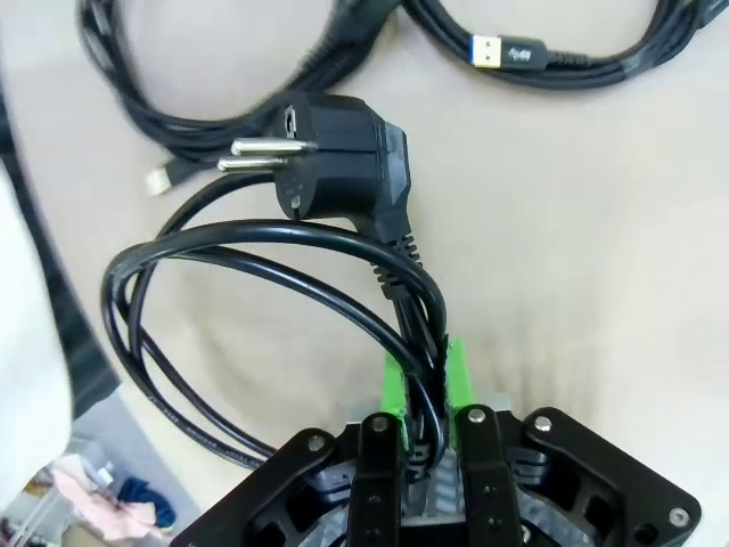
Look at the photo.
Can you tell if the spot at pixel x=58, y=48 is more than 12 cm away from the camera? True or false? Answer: True
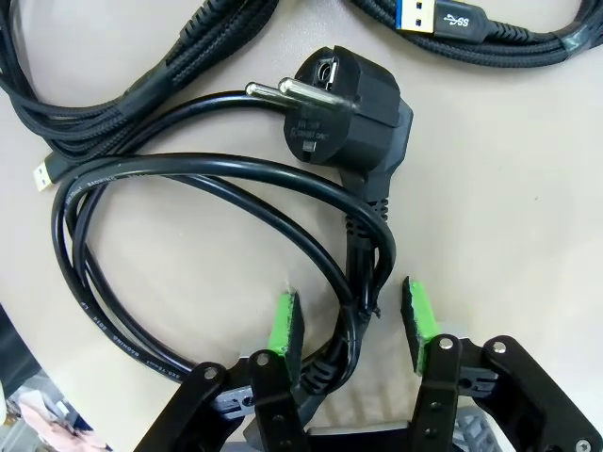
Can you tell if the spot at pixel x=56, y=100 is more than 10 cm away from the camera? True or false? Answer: True
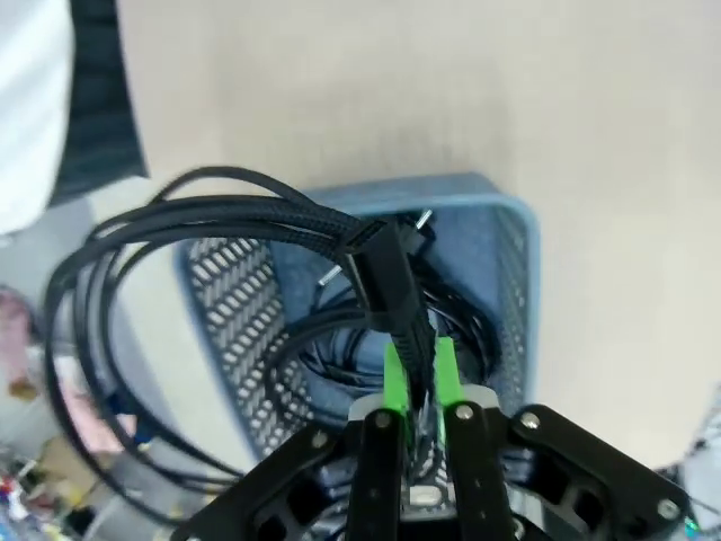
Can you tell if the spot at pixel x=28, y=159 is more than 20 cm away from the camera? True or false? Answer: True
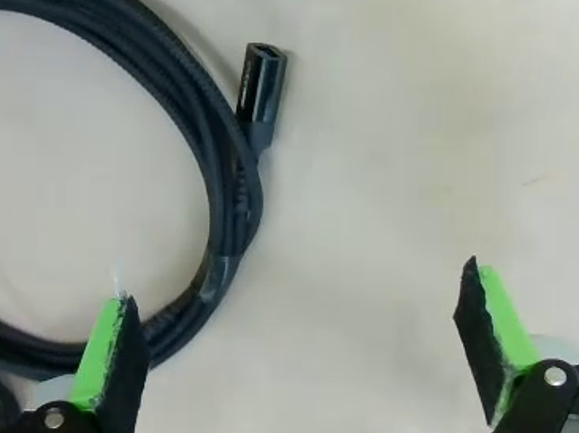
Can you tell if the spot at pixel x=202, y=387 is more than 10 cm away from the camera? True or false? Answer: True
